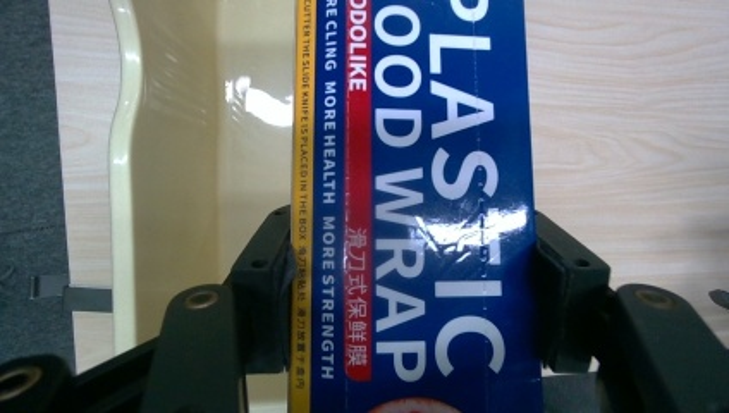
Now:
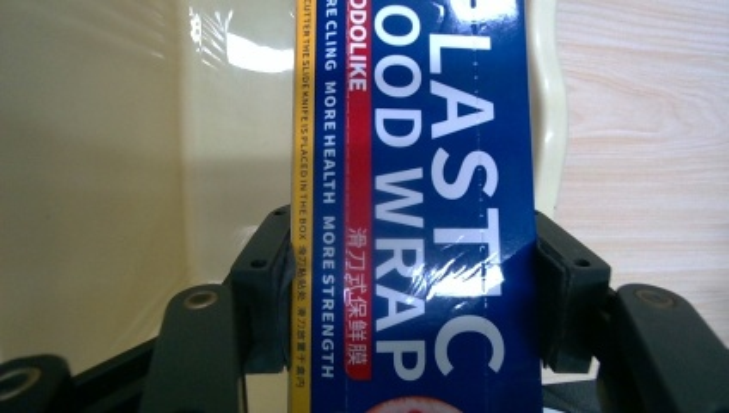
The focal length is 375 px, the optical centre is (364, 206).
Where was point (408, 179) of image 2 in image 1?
moved
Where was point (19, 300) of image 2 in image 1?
[142, 267]
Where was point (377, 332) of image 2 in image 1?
moved
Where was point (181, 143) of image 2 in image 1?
[217, 184]
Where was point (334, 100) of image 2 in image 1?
moved
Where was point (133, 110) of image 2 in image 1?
[190, 161]
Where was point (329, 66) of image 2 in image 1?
moved
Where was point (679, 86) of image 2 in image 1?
[595, 128]
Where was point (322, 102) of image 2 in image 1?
moved
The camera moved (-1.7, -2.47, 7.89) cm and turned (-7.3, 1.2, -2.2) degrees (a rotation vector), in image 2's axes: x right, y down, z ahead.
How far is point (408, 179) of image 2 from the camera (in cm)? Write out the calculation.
Match in image 1: it moved, so can't triangulate
Estimated depth ≈ 8.3 cm
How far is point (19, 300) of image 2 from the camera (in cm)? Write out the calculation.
Match in image 1: (142, 267)
Lens distortion: small
Without the rotation = (142, 267) rotated by (7.3, -1.2, 2.2) degrees = (133, 210)
Shift in x = 133 − 19 = 114 px
Pixels from centre = 133 − 364 = -231 px
Depth = (focal length × move right − pixels from centre × move ahead) / shift = (375 × (-1.7) − (-231) × 7.89) / 114 = (-637.5 − (-1822.59)) / 114 = 1185.09 / 114 = 10.4 cm
